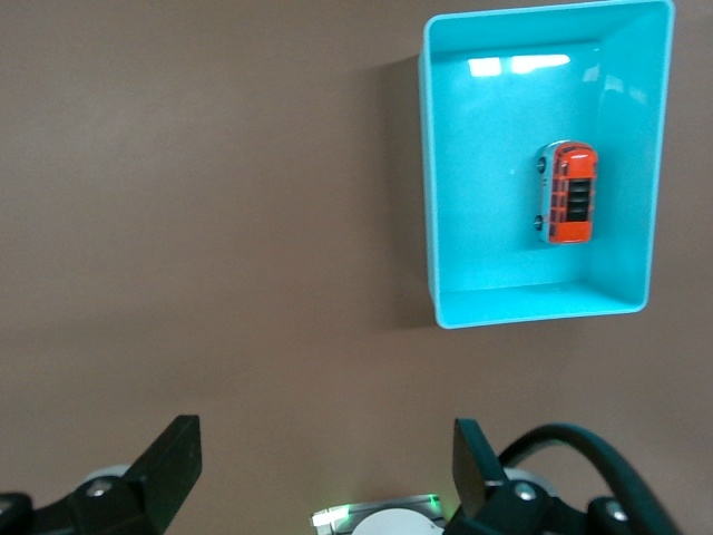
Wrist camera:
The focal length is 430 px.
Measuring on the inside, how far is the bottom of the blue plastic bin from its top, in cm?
10 centimetres

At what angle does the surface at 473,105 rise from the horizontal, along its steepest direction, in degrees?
0 deg

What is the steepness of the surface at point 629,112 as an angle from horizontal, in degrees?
86 deg

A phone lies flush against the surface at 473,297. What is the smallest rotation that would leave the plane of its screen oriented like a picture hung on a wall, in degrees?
6 deg

